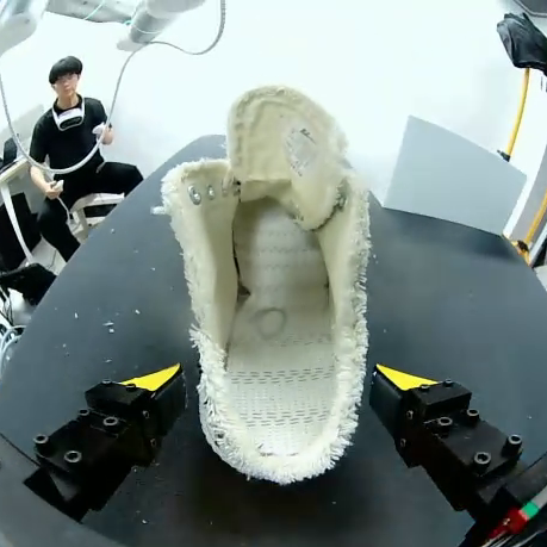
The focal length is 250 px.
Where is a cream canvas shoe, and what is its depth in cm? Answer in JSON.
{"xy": [275, 359], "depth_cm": 14.1}
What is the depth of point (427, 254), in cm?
25.5
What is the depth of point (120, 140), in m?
1.277
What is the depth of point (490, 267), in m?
0.258
